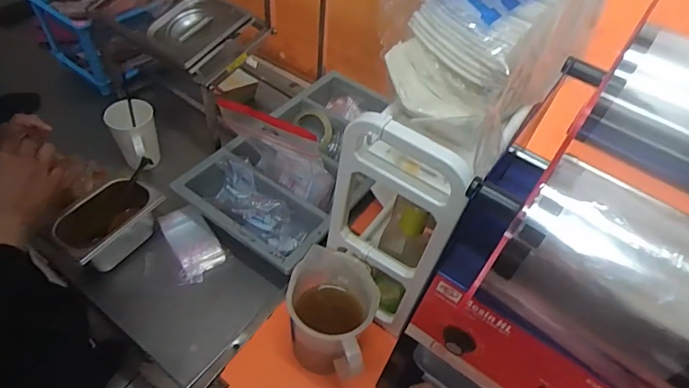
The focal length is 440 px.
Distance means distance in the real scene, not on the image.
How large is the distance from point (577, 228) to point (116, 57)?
1176mm

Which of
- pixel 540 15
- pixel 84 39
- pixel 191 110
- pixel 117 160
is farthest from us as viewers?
pixel 191 110

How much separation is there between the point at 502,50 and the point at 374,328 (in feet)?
1.329

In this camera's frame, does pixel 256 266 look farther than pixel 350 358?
Yes

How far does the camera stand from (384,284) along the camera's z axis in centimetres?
69.2

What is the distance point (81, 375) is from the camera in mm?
1154

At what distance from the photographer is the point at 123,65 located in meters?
1.180

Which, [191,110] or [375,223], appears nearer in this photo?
[375,223]

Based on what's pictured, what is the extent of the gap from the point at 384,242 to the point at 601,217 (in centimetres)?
38.7

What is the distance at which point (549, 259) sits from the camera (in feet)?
0.873

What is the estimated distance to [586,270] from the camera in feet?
0.854

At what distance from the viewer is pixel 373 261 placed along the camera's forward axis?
601 millimetres

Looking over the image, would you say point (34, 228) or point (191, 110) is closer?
point (34, 228)

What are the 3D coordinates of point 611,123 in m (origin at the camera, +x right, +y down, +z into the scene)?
(0.241, -0.063, 0.403)

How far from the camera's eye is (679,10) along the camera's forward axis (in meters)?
1.198

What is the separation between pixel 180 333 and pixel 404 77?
0.586 m

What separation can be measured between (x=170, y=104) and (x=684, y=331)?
1133 mm

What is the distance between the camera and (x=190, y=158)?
1.039m

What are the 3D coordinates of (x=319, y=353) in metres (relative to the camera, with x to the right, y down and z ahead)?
(-0.033, 0.213, 0.586)

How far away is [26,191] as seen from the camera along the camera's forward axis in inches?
23.86

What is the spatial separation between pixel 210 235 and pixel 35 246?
272 millimetres

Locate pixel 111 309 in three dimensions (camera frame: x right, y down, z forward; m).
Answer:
(-0.443, 0.220, 0.830)

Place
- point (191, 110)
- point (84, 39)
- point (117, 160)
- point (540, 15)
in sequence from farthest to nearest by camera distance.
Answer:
point (191, 110) → point (84, 39) → point (117, 160) → point (540, 15)
